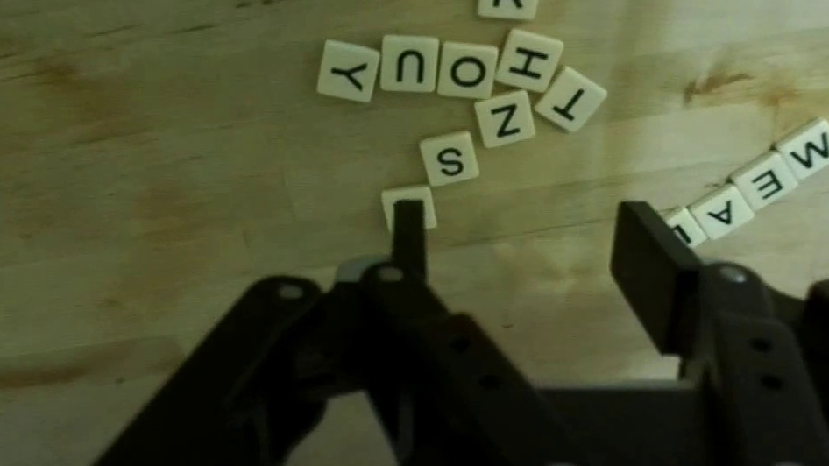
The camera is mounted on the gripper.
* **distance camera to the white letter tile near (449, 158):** 0.234 m
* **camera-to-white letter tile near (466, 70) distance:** 0.216 m
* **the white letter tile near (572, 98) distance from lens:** 0.222 m
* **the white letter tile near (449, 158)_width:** 0.018 m
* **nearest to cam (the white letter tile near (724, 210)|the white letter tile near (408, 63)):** The white letter tile near (408, 63)
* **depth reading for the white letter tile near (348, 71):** 0.215 m
